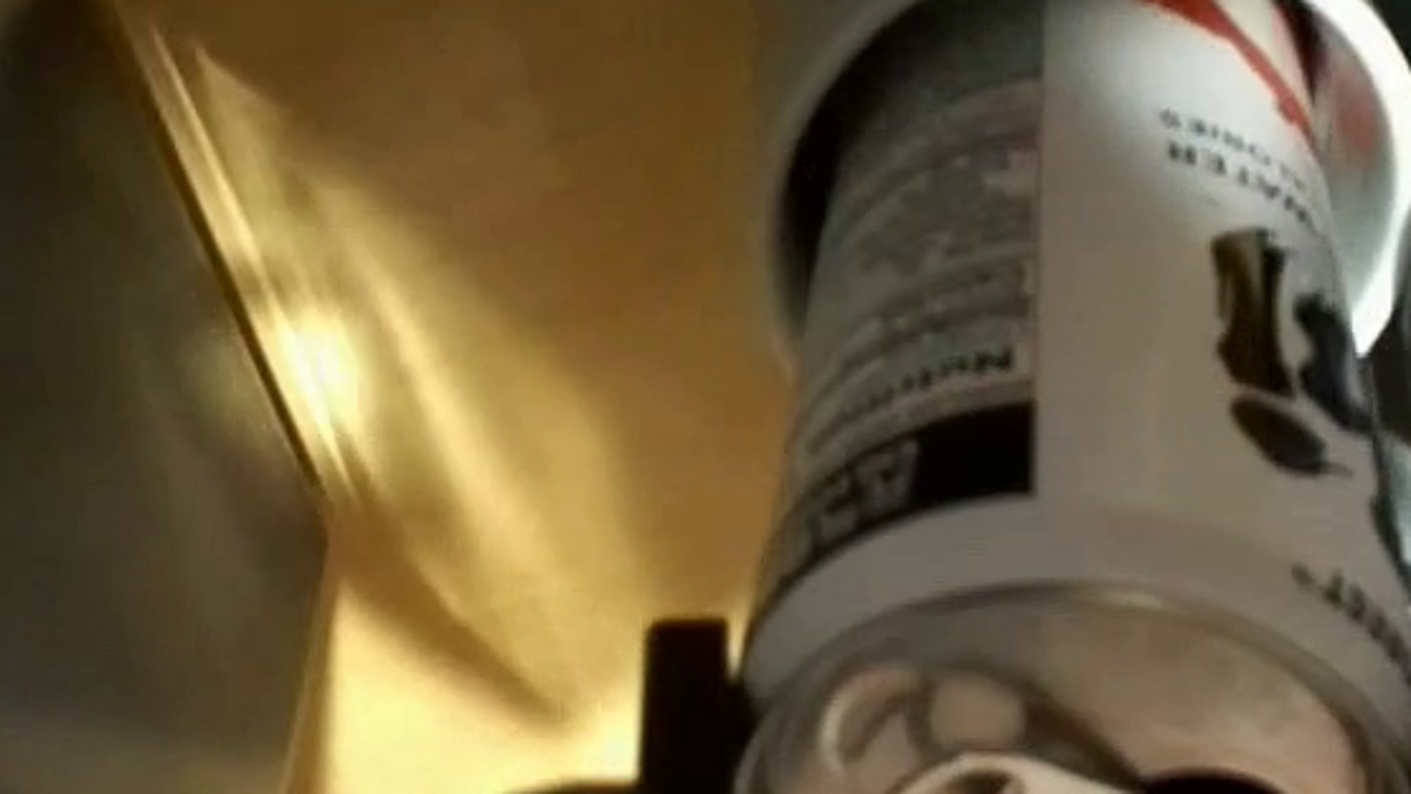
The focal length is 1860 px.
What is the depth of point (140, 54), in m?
0.295
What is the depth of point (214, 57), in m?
0.295
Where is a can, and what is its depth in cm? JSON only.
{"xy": [1082, 676], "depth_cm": 14.2}
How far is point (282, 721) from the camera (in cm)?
30.5
